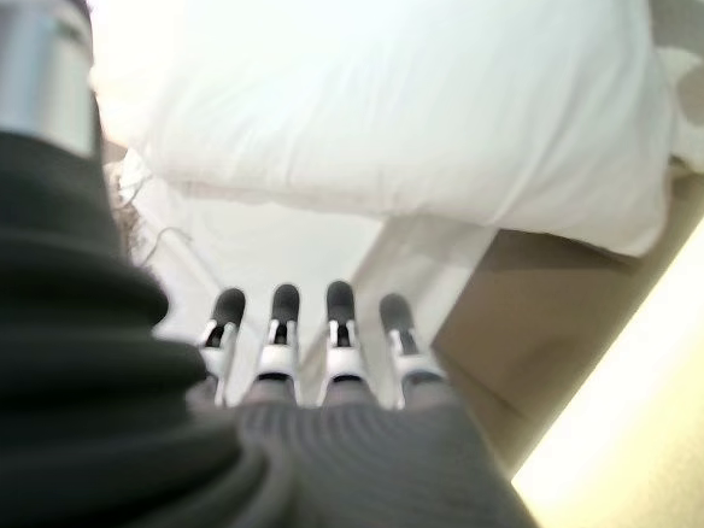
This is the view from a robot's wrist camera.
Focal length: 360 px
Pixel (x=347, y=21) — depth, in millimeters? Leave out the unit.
443
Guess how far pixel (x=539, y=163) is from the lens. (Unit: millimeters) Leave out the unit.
329
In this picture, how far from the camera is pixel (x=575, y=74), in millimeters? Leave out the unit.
313
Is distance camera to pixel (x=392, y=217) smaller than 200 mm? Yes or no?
no
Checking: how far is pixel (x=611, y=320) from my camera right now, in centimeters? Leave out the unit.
42.6
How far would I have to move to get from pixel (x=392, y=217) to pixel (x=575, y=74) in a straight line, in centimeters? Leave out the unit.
20.0
